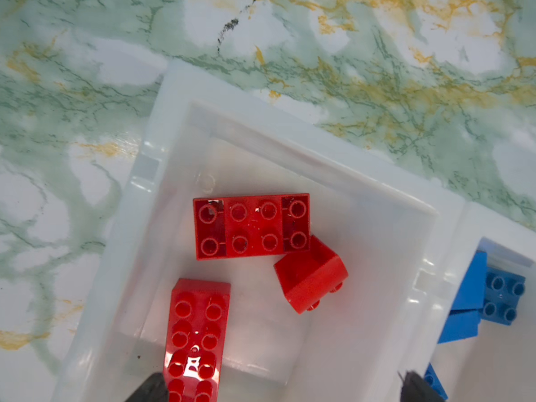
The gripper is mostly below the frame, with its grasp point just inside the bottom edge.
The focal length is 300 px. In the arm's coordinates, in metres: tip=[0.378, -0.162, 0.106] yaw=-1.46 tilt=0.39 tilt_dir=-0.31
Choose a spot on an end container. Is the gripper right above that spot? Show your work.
End container: pixel (155, 151)
Spot straight below the gripper: (252, 284)
Gap right in the picture ≈ -0.038 m
Gap up in the picture ≈ 0.071 m
Picture right, in the arm's axes = (cos(yaw), sin(yaw)) = (cos(-1.46), sin(-1.46)) = (0.111, -0.994)
Picture up, in the arm's axes = (-sin(yaw), cos(yaw)) = (0.994, 0.111)
Move = gap right × picture right + gap up × picture up = -0.038 × (0.111, -0.994) + 0.071 × (0.994, 0.111) = (0.066, 0.046) m
New position = tip + move = (0.378, -0.162) + (0.066, 0.046) = (0.444, -0.116) m
Length of the move = √(0.066² + 0.046²) = 0.080 m
Lined up (within 0.02 m)? 0.080 ≥ 0.02, so no
